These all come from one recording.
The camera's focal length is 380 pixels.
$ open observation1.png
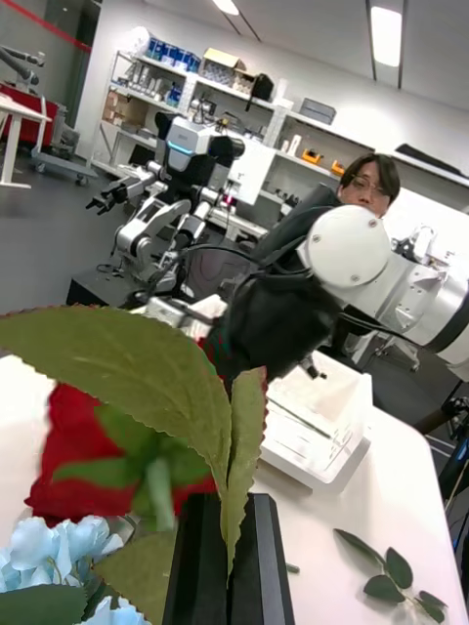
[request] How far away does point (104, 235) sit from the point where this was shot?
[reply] Around 378cm.
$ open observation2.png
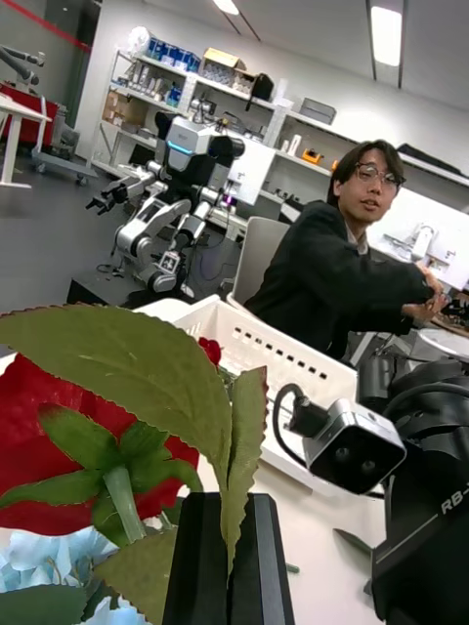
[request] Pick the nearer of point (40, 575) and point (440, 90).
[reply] Point (40, 575).
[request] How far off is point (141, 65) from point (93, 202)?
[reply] Around 503cm.
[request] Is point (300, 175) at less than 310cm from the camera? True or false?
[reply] False.
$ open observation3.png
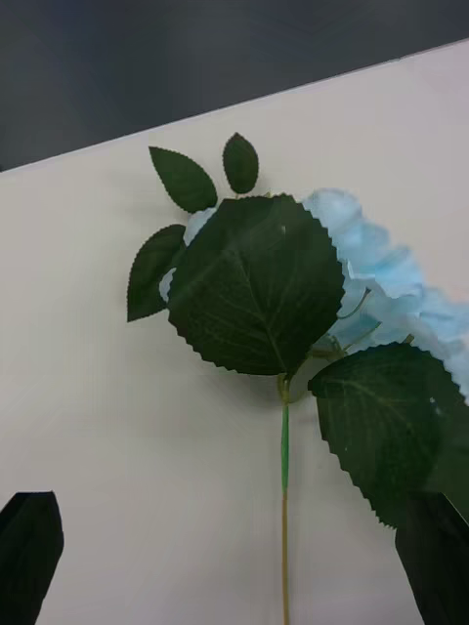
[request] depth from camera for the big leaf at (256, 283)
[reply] Around 17cm.
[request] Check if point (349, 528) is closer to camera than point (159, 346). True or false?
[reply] True.
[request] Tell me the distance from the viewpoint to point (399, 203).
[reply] Around 31cm.
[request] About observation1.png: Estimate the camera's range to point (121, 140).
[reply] Around 632cm.
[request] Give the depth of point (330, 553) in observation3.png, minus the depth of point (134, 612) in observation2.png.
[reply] -7cm.
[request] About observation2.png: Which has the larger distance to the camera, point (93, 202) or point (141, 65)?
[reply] Point (141, 65).
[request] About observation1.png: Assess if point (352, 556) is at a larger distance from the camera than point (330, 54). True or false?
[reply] False.
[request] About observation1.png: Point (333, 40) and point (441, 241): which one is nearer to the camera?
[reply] Point (441, 241).
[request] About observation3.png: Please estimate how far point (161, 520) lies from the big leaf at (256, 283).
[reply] Around 15cm.
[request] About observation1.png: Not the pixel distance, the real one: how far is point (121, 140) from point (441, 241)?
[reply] Around 559cm.
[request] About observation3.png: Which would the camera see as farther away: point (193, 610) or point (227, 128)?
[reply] Point (227, 128).
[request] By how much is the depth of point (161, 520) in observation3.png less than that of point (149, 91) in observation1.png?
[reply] 570cm.
